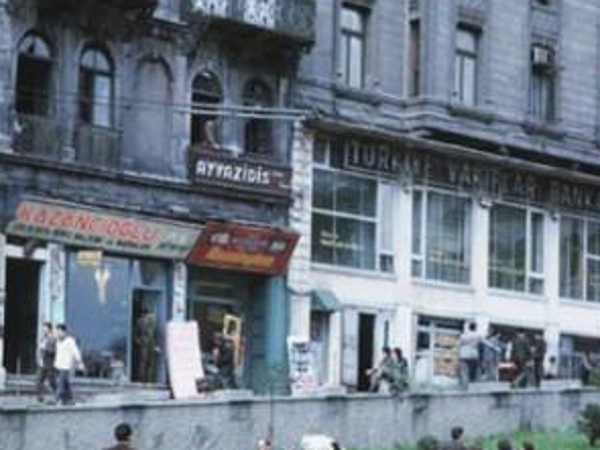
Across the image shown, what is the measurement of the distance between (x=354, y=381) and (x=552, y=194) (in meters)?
7.88

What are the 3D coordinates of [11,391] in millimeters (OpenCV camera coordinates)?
(-5046, 2911, 31220)

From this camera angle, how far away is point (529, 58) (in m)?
42.4

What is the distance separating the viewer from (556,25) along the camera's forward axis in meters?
42.9

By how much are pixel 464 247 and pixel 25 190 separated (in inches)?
470

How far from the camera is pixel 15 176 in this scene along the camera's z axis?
110 ft

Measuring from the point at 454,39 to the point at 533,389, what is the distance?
10644 mm

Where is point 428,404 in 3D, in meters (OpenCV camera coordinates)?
(2.26, 3.16, 31.68)

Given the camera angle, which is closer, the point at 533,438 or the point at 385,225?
the point at 533,438

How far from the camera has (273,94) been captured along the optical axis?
38312 millimetres

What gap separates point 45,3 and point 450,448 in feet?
48.2

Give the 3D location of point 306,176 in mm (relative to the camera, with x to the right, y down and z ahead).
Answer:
(129, -1039, 38408)

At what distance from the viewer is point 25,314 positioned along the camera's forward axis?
3329 centimetres

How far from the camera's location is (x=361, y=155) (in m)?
39.5

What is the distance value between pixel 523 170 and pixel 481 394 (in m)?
10.6

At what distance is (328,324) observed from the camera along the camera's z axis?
38435mm

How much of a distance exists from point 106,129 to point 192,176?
2.24 m

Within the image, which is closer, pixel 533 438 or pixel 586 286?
pixel 533 438

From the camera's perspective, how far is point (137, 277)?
35.3 meters

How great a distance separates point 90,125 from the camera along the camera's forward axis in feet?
115
